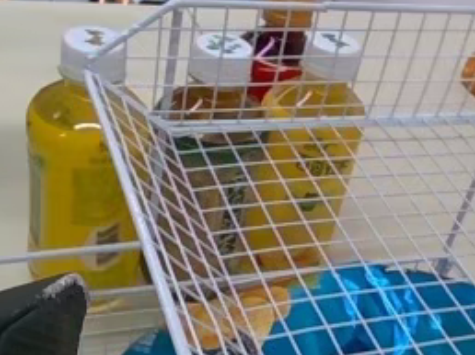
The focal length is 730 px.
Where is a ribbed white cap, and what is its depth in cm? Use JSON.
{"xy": [332, 56], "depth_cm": 36.4}
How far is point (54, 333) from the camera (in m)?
0.09
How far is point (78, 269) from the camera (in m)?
0.37
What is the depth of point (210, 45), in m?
0.34
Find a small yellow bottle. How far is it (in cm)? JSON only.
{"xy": [78, 199], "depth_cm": 34.5}
